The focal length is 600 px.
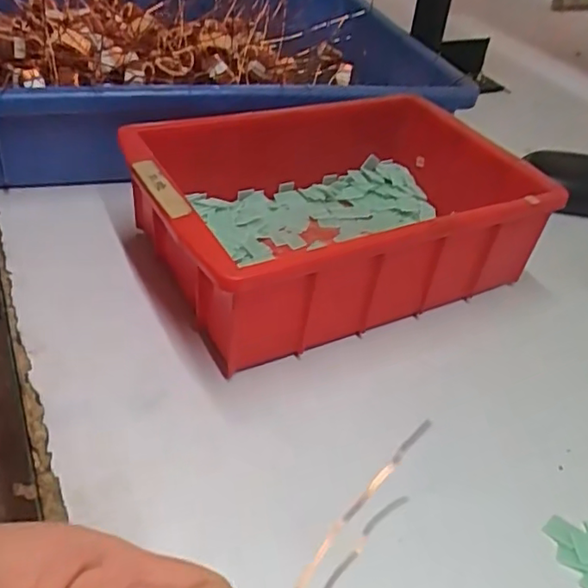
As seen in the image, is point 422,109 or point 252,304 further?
point 422,109

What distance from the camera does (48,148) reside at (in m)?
0.341

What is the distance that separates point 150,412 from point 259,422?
45 mm

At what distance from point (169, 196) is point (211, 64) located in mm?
182

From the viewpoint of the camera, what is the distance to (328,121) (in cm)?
36.5

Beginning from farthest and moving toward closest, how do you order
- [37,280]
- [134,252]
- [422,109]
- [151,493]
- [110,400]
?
[422,109] > [134,252] > [37,280] > [110,400] > [151,493]

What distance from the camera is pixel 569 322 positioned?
13.06 inches

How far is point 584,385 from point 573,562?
0.114m

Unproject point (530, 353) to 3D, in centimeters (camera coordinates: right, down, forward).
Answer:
(12.3, 3.1, 31.2)

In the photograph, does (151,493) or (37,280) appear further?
(37,280)

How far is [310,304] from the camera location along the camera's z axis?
0.256 meters

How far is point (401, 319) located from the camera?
1.026 ft

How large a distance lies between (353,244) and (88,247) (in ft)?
0.521

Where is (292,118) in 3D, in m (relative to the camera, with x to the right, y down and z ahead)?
(-0.001, -0.103, 0.354)

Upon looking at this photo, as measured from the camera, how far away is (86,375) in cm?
26.0

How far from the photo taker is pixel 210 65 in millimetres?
404

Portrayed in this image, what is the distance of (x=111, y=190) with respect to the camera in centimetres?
37.4

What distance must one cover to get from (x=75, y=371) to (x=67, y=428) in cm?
3.1

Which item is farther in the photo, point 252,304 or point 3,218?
point 3,218

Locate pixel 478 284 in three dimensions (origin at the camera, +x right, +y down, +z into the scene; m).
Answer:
(0.099, -0.005, 0.324)

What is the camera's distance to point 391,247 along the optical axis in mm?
259

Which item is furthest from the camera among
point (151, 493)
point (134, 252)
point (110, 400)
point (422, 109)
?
point (422, 109)
